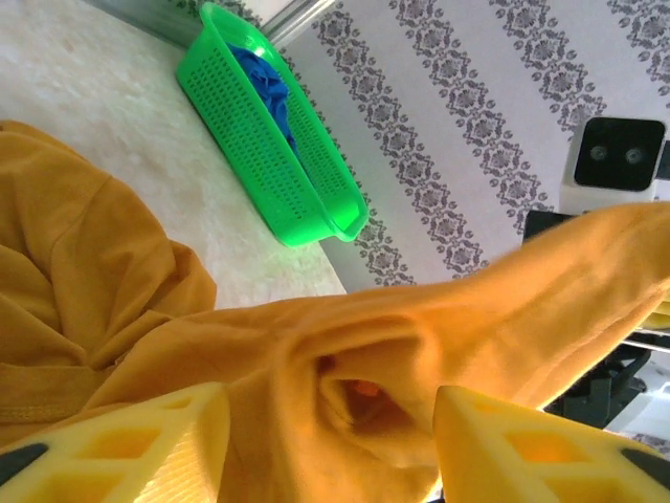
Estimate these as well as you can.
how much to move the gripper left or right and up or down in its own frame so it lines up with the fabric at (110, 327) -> 5.1 inches to the left, 2.8 inches down
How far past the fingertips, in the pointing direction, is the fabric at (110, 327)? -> 5.0 inches
